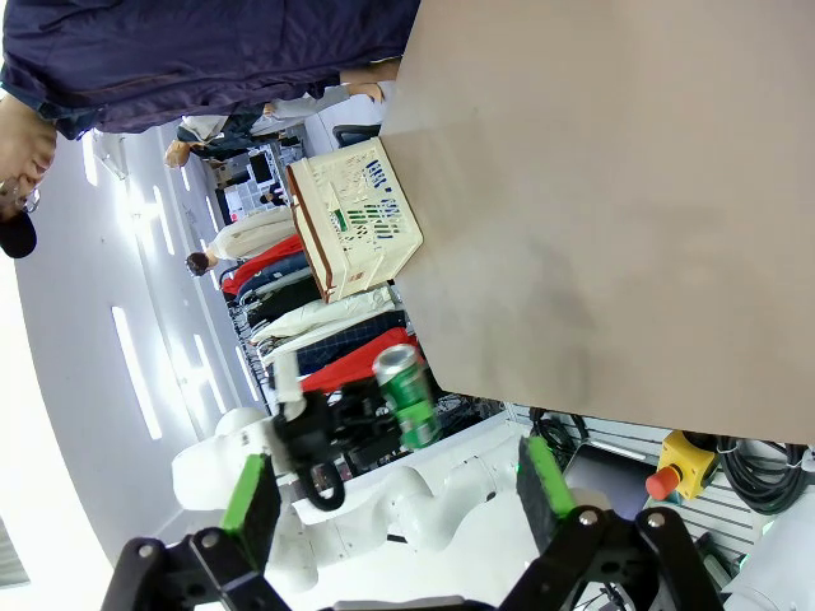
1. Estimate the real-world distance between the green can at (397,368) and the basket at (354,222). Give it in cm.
43.8cm or so.
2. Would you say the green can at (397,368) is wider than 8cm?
No
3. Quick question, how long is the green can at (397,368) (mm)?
It's about 129mm long.
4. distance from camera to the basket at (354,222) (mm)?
Close to 880mm.
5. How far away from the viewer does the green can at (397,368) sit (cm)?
52.8cm.
